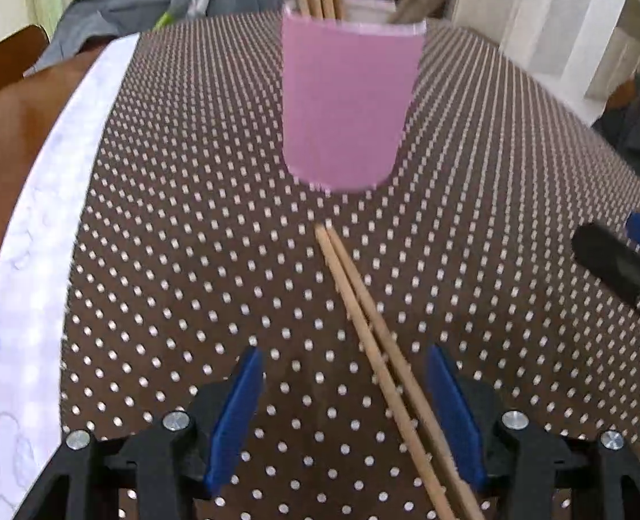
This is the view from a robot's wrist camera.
What's the distance to the pink cylindrical cup at <349, 98> from the camera position, in centimetres? Return JSON.
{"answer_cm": 18.0}
What's the camera's distance to the spot at <149, 240>, in centimetres? Return JSON.
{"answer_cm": 19.7}
Give me the direct distance from the spot at <149, 240> to the pink cylindrical cup at <349, 98>. In centimetres, please. Return JSON.
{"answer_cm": 14.4}
Is the spot at <596, 386> nearer the camera than the spot at <523, 449> is? Return JSON.
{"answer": false}
I'd like the distance from the camera to the spot at <320, 266>. In centimetres, please. Return JSON.
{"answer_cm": 19.5}
At what distance from the camera does the spot at <239, 225> appear, in centimetres? Return JSON.
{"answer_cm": 20.8}
closest to cam between the spot at <528, 288> and the spot at <97, 327>? Return JSON.
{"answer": "spot at <97, 327>"}
